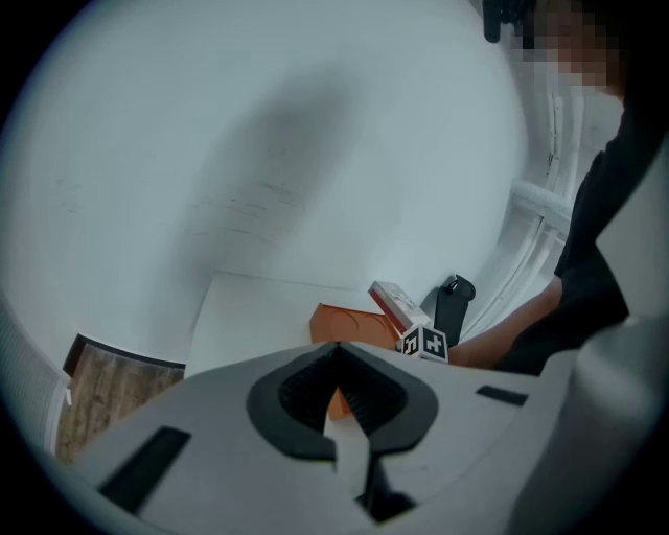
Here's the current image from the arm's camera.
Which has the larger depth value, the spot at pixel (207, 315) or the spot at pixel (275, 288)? the spot at pixel (275, 288)
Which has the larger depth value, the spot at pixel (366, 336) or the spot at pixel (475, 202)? the spot at pixel (475, 202)
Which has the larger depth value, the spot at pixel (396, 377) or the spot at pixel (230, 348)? the spot at pixel (230, 348)
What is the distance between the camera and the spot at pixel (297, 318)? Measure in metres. 0.442 m
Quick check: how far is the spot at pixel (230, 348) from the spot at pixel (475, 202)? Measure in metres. 1.269 m
